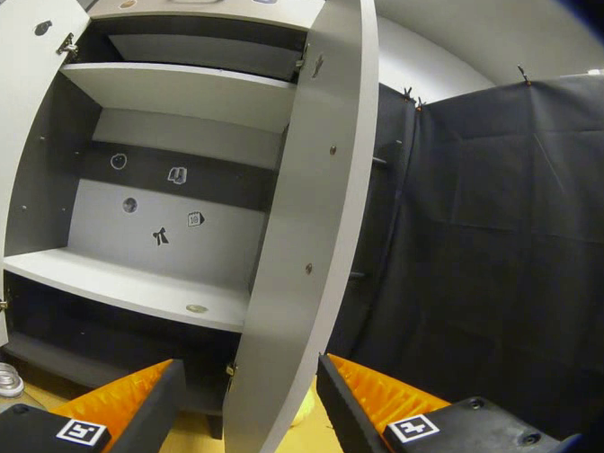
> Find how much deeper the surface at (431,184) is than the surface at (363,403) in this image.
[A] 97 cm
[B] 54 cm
[A]
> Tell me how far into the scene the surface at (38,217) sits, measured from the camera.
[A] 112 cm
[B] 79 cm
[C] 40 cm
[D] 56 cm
[C]
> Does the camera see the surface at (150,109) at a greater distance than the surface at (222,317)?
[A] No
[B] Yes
[B]
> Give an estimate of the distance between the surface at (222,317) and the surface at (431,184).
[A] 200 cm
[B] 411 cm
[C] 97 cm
[C]
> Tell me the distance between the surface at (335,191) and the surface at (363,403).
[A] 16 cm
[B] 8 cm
[A]
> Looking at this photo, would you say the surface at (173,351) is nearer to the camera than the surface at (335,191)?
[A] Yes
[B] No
[B]
